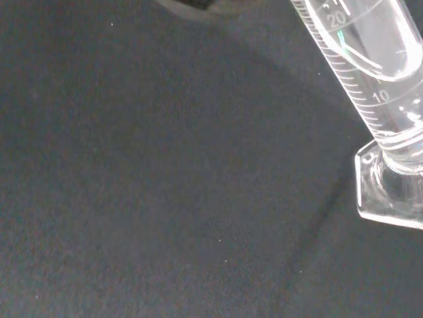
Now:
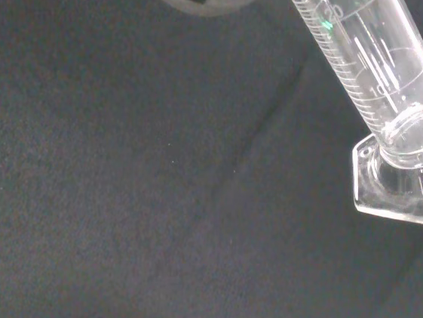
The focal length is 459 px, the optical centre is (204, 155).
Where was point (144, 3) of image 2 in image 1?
[182, 89]
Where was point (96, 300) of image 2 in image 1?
out of view
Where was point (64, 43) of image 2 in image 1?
[103, 134]
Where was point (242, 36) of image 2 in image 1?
[290, 116]
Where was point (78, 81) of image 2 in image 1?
[117, 171]
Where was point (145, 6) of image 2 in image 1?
[184, 92]
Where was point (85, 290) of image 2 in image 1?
out of view
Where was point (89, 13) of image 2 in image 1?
[127, 103]
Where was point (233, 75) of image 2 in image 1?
[285, 157]
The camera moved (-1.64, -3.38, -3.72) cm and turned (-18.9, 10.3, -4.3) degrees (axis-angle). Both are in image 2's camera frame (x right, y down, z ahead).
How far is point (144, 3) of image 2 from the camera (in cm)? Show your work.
In image 1: (182, 89)
Lens distortion: small
Without the rotation = (182, 89) rotated by (18.9, -10.3, 4.3) degrees = (102, -89)
Disparity in y = -89 − 3 = -92 px
Pixels from centre = -89 − 155 = -244 px
Depth = (focal length × move down − pixels from centre × move ahead) / disparity = (459 × (-3.38) − (-244) × (-3.72)) / (-92) = (-1551.42 − 907.68) / (-92) = -2459.1 / (-92) = 26.7 cm
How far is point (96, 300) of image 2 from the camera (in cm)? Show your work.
In image 1: out of view, so can't triangulate
Estimated depth ≈ 32.1 cm
